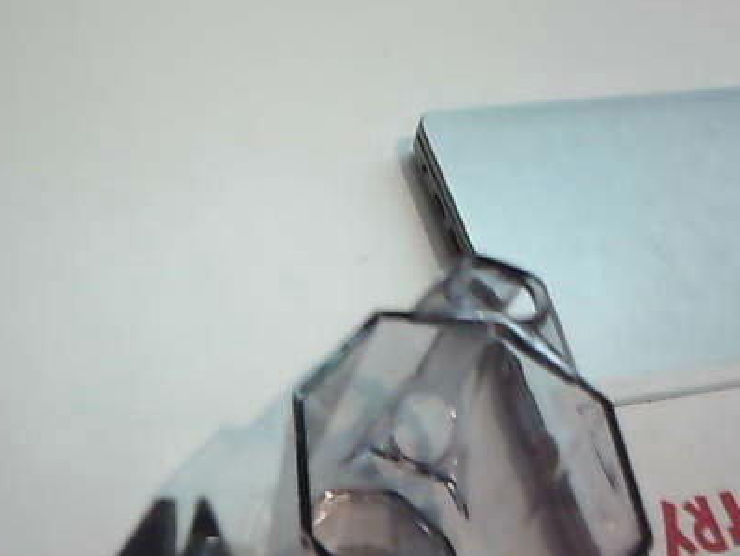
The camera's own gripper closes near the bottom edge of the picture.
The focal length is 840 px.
The left/right displacement of the silver laptop relative to the tool tip is 0.175 m right.
Moving straight along its axis, the tool tip reaches the level of the silver laptop after 0.235 m.
